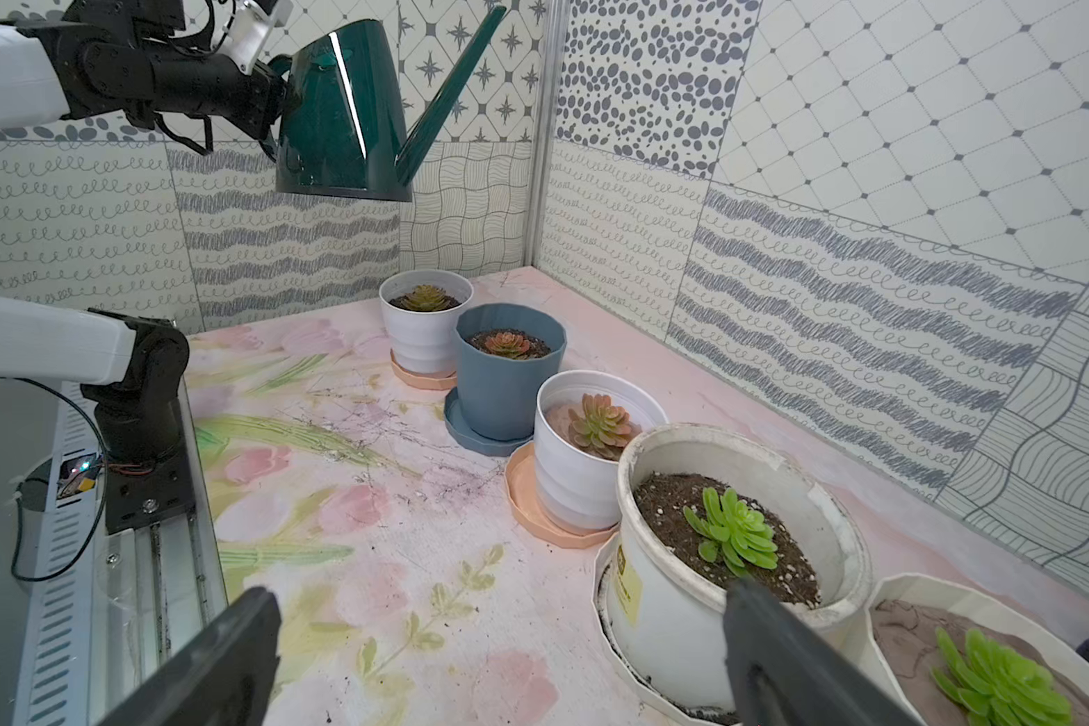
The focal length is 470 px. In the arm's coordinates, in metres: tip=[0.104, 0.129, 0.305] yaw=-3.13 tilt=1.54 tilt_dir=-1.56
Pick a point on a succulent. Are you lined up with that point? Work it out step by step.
Succulent: at (1003, 690)
Where the gripper would land if lowered vertically: below the picture
Offset right in the picture ~ 0.301 m
Offset up in the picture ~ 0.087 m
Picture right, in the arm's axes = (cos(yaw), sin(yaw)) = (cos(-3.13), sin(-3.13)) = (-1.000, -0.012)
Picture up, in the arm's axes = (-sin(yaw), cos(yaw)) = (0.012, -1.000)
Move = offset right * picture right + offset up * picture up = 0.301 * (-1.000, -0.012) + 0.087 * (0.012, -1.000) = (-0.300, -0.091) m
Target = tip + move = (0.104, 0.129) + (-0.300, -0.091) = (-0.196, 0.038) m
Length of the move = sqrt((-0.300)**2 + (-0.091)**2) = 0.313 m
Lined up (within 0.02 m)? 0.313 >= 0.02, so no
